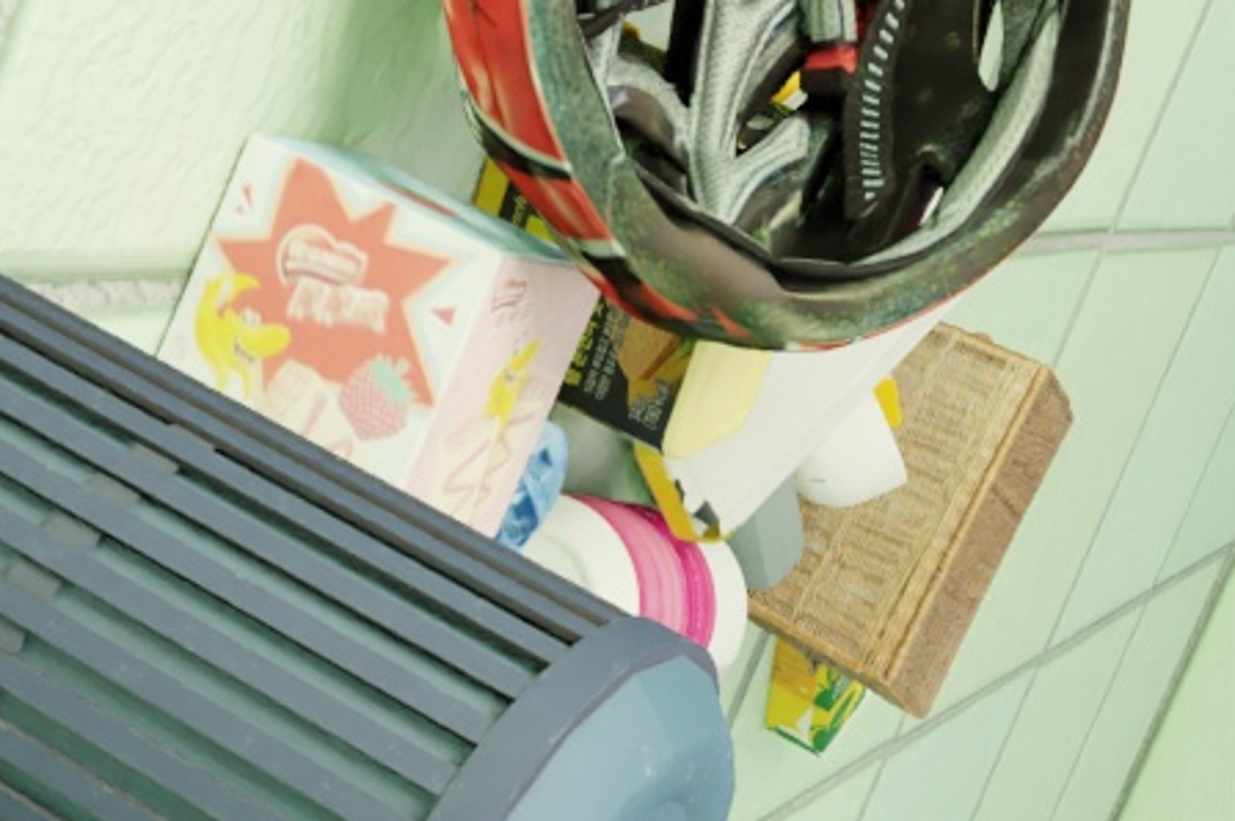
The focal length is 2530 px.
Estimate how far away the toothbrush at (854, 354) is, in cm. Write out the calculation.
Opposite edges: (843, 40), (863, 397)
True span across the line of sight ~ 15.9 cm
Span in pixels = sqrt((863 - 843)**2 + (397 - 40)**2) = 358 px
Distance = focal length * true span / span in pixels = 2530 * 15.9 / 358 = 112.4 cm
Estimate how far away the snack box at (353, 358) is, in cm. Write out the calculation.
Opposite edges: (200, 248), (553, 409)
True span across the line of sight ~ 11.7 cm
Span in pixels = sqrt((553 - 200)**2 + (409 - 248)**2) = 388 px
Distance = focal length * true span / span in pixels = 2530 * 11.7 / 388 = 76.3 cm
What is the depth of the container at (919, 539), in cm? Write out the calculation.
Opposite edges: (1005, 346), (831, 668)
True span across the line of sight ~ 19.1 cm
Span in pixels = sqrt((1005 - 831)**2 + (668 - 346)**2) = 366 px
Distance = focal length * true span / span in pixels = 2530 * 19.1 / 366 = 132.0 cm
